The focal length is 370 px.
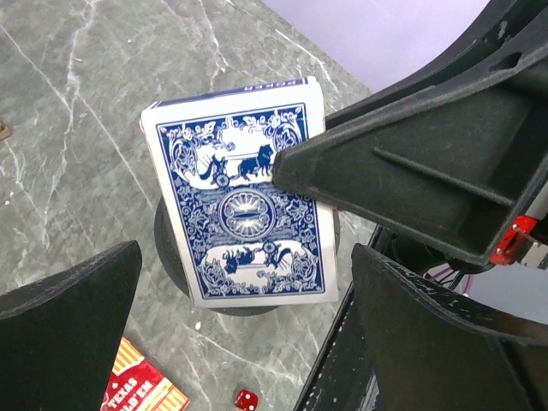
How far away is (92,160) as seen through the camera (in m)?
0.408

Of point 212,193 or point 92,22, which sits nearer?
point 212,193

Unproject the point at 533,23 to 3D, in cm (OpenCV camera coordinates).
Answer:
(8.3, -5.8, 12.1)

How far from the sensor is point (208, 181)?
5.53 inches

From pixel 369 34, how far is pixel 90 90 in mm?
452

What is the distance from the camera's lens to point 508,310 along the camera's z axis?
1.927ft

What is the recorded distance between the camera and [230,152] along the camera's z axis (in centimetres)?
13.6

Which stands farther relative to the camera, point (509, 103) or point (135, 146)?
point (135, 146)

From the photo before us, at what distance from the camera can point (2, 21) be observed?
0.431 m

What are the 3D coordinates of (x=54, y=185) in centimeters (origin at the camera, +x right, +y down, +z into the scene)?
(-23.2, -2.1, 37.9)

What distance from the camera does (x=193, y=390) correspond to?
1.166 feet

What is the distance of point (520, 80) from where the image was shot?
11.7 cm

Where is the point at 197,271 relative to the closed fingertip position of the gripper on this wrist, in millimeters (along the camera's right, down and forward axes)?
(-21, 10, 9)

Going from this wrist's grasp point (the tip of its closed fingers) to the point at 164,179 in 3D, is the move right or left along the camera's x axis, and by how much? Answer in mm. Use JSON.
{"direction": "left", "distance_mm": 30}

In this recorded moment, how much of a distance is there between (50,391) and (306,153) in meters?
0.100

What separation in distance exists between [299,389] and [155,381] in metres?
0.158

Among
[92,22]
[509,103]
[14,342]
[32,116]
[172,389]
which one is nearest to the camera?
[14,342]

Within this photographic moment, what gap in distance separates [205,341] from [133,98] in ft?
1.011

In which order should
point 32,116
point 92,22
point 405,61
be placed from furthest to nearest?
point 405,61, point 92,22, point 32,116

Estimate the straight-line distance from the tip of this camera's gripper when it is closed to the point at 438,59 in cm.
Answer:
11.1

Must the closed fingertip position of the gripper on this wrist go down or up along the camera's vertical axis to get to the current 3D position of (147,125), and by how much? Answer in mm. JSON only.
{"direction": "up", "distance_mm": 48}

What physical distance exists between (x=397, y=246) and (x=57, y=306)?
47.8cm

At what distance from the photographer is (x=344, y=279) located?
18.99 inches

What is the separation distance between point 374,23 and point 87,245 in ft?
1.796

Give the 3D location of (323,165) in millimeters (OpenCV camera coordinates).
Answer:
(17, -14, 132)

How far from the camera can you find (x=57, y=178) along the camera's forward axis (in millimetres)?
383

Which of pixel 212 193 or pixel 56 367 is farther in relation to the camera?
pixel 212 193
